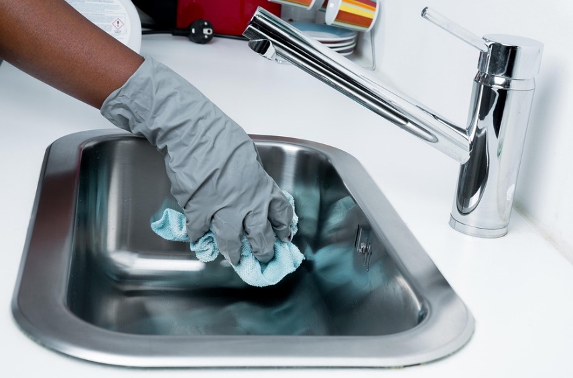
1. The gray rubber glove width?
about 93 mm
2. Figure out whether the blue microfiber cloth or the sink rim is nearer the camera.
the sink rim
